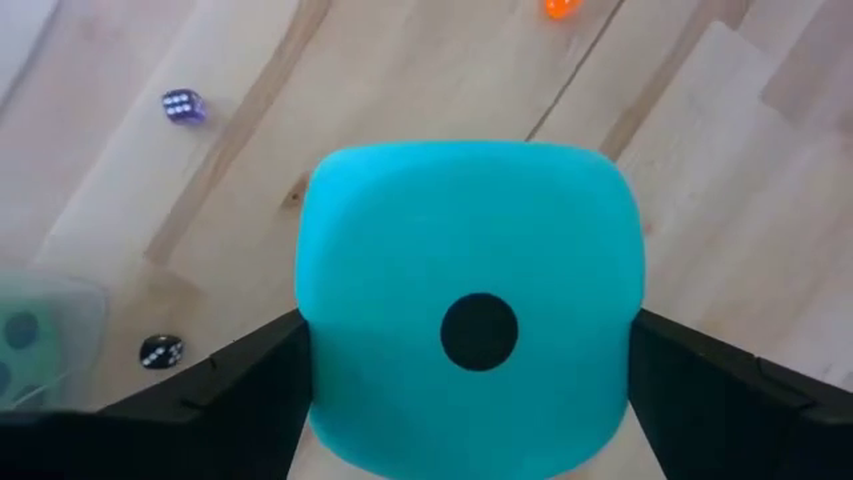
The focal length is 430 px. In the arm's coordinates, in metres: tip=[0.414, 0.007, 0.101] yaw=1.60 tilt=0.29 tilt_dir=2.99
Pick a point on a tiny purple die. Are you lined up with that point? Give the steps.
Tiny purple die: pixel (181, 100)
Spot straight below the gripper: (470, 319)
Gap right in the picture ~ -0.121 m
Gap up in the picture ~ 0.081 m
Picture right, in the arm's axes = (cos(yaw), sin(yaw)) = (cos(1.60), sin(1.60)) = (-0.029, 1.000)
Picture up, in the arm's axes = (-sin(yaw), cos(yaw)) = (-1.000, -0.029)
Move = gap right * picture right + gap up * picture up = -0.121 * (-0.029, 1.000) + 0.081 * (-1.000, -0.029) = (-0.077, -0.123) m
Goal = tip + move = (0.414, 0.007) + (-0.077, -0.123) = (0.337, -0.116) m
Distance to move = sqrt((-0.077)**2 + (-0.123)**2) = 0.145 m
Lined up (within 0.02 m)? 0.145 >= 0.02, so no
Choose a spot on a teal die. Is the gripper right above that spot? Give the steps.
Teal die: pixel (469, 255)
Spot straight below the gripper: (470, 319)
Gap right in the picture ~ -0.002 m
Gap up in the picture ~ 0.018 m
Picture right, in the arm's axes = (cos(yaw), sin(yaw)) = (cos(1.60), sin(1.60)) = (-0.029, 1.000)
Picture up, in the arm's axes = (-sin(yaw), cos(yaw)) = (-1.000, -0.029)
Move = gap right * picture right + gap up * picture up = -0.002 * (-0.029, 1.000) + 0.018 * (-1.000, -0.029) = (-0.018, -0.003) m
Goal = tip + move = (0.414, 0.007) + (-0.018, -0.003) = (0.396, 0.004) m
Distance to move = sqrt((-0.018)**2 + (-0.003)**2) = 0.018 m
Lined up (within 0.02 m)? 0.018 < 0.02, so yes
